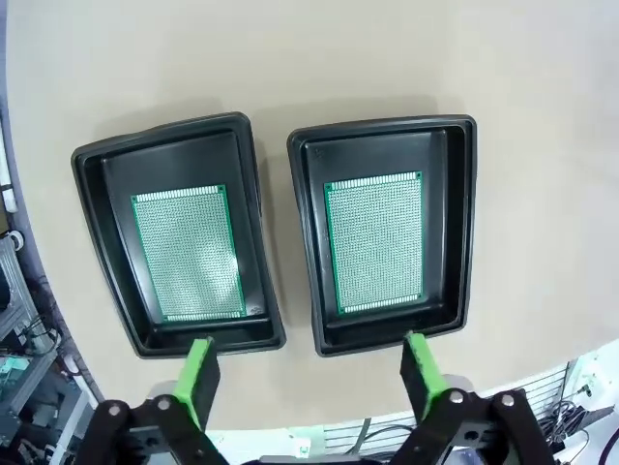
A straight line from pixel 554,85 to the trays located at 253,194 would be 28.8 cm long.
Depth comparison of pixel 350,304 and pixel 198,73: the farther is pixel 350,304.
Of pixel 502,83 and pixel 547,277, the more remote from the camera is pixel 547,277.
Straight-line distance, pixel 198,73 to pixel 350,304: 22.9 cm.
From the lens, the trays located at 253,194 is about 23.5 cm away.
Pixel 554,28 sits 22.3 cm from the camera.
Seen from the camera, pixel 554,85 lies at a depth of 24.4 cm.
